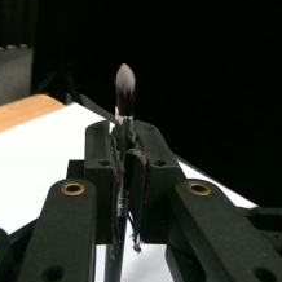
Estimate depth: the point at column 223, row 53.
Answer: 103.6 centimetres
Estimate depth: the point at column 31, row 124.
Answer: 49.2 centimetres
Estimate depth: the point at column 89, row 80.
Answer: 144.7 centimetres
